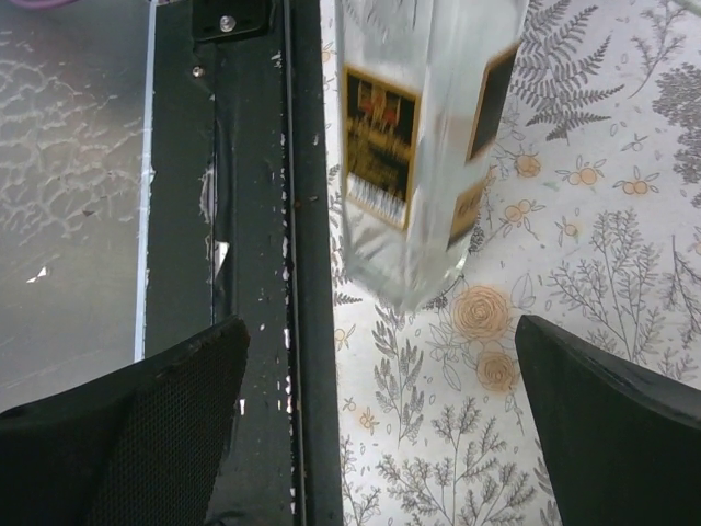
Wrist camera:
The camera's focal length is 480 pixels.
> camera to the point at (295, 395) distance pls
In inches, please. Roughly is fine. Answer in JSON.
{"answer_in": 14}
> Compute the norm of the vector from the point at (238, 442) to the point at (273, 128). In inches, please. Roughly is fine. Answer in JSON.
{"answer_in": 10}
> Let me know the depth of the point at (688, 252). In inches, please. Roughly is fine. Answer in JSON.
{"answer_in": 12}
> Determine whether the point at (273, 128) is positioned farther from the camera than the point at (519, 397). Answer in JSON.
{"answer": true}
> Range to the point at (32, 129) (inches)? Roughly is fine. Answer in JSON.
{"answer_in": 18}
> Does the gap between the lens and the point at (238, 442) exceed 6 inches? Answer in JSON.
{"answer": true}
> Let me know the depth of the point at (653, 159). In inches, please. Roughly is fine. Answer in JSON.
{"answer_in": 13}
